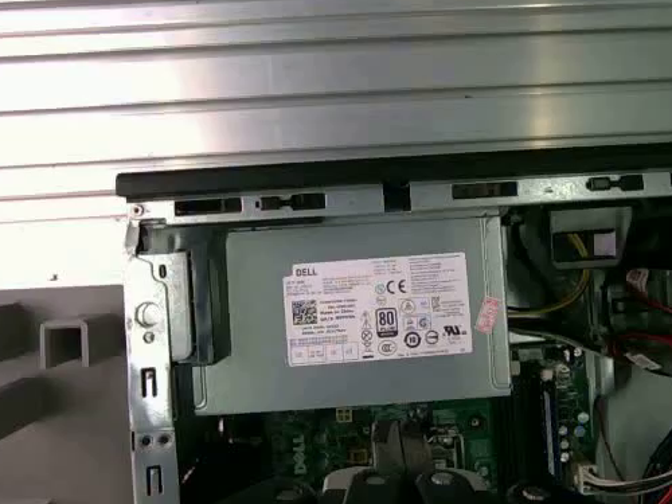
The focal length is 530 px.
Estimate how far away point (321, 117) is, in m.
0.38
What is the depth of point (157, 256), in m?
0.21
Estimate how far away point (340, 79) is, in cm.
38.5
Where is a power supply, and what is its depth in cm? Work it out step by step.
Location: (368, 315)
Edge pixels: (229, 320), (503, 302)
Apparent span = √((503 - 229)² + (320 - 302)²) = 275 px
Actual span ≈ 11.5 cm
Depth = focal length · actual span / apparent span = 530 · 11.5 / 275 = 22.2 cm
